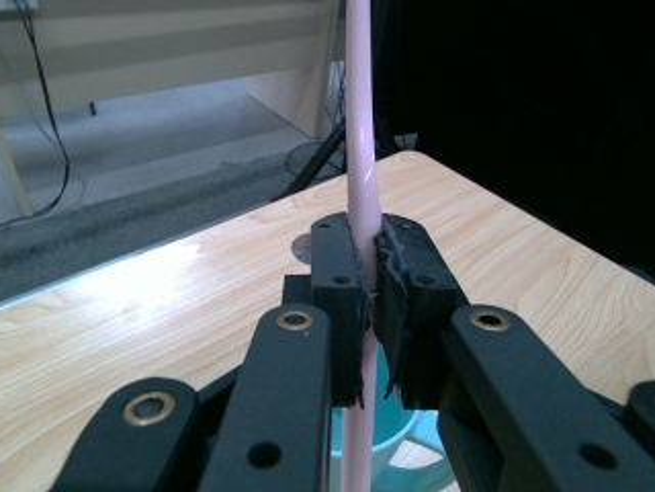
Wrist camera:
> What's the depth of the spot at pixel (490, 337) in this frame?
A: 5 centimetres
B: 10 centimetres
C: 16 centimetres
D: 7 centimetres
D
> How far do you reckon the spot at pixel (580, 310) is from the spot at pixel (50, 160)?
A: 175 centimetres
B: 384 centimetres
A
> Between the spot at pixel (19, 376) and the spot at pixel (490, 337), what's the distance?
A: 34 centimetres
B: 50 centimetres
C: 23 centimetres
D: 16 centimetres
A
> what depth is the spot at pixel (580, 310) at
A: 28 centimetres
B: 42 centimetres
B
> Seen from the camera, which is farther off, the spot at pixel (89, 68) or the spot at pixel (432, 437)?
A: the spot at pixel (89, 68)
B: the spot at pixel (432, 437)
A
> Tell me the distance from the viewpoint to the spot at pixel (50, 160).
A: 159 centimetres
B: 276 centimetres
A
